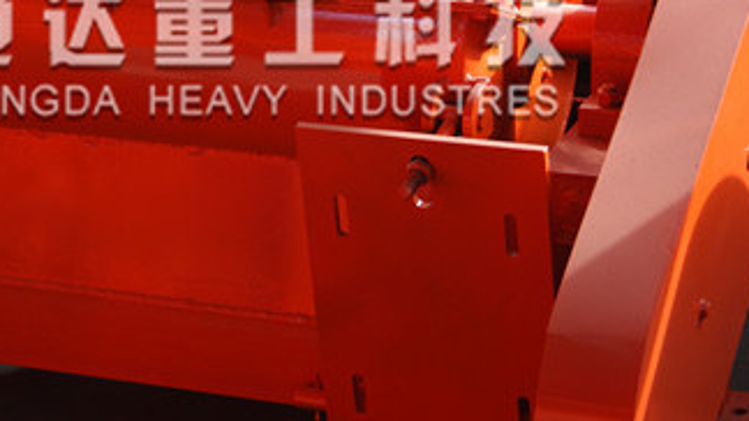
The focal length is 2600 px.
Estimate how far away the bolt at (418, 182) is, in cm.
288.9
